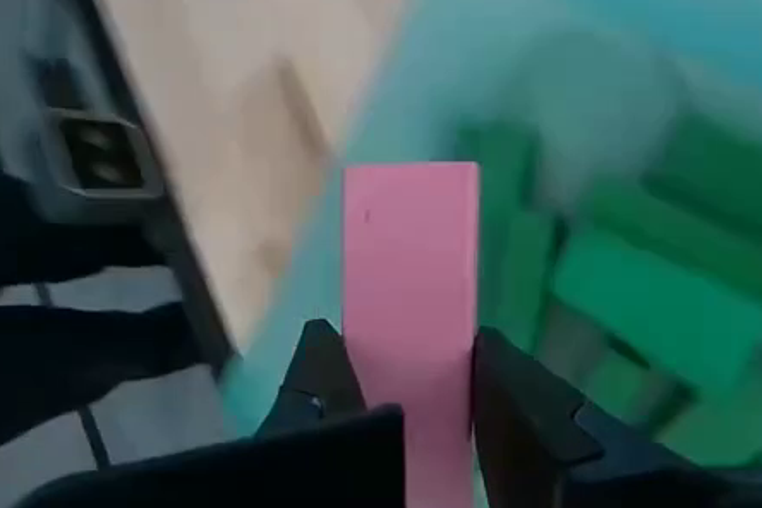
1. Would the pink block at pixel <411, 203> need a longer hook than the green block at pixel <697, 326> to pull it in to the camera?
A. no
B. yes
A
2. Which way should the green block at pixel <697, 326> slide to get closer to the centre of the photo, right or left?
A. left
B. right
A
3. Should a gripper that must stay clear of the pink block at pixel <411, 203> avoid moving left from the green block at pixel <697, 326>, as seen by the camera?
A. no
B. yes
B
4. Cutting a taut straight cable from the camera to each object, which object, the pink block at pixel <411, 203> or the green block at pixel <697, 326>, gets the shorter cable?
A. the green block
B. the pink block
B
